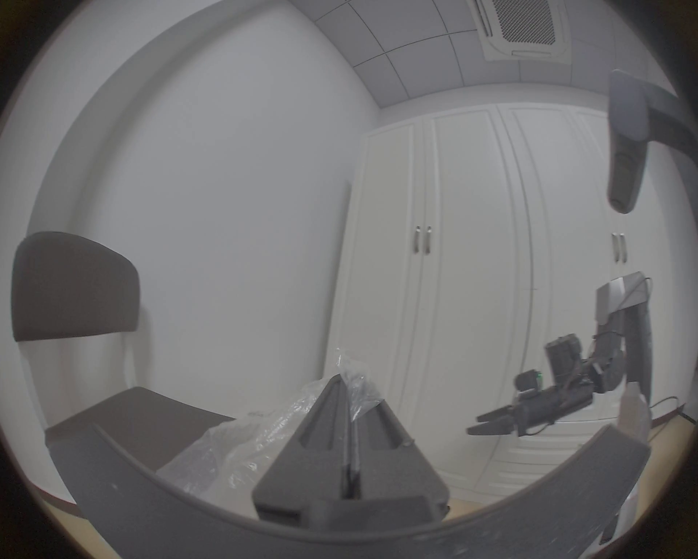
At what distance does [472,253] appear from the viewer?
1.941 feet

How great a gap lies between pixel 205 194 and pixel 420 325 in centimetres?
93.7

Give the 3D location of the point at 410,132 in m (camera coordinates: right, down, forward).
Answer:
(0.326, -0.775, 0.802)

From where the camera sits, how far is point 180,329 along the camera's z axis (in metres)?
0.52

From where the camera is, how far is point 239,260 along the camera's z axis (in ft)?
2.29

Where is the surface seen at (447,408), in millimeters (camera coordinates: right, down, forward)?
(355, 462, 545)

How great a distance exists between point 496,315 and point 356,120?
170.6 centimetres

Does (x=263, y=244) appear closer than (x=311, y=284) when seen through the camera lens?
Yes

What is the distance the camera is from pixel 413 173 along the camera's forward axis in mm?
765

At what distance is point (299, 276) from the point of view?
3.203 feet

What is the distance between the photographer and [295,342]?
97.7 cm

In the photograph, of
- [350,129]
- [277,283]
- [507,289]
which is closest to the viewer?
[507,289]

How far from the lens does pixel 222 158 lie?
1.893 feet

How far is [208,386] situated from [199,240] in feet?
1.89

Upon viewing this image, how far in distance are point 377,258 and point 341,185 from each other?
2.297 feet

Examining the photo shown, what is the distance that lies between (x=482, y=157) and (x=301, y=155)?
89.0 centimetres

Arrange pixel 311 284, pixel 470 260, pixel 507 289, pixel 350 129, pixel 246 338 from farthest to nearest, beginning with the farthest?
1. pixel 350 129
2. pixel 311 284
3. pixel 246 338
4. pixel 470 260
5. pixel 507 289

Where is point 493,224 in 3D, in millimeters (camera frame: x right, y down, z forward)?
(523, -202, 556)

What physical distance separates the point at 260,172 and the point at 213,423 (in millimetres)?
922

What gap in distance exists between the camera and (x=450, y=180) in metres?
0.67

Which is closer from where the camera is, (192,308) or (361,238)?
(192,308)

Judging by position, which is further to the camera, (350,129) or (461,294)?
(350,129)

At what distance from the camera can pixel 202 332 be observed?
0.58 meters
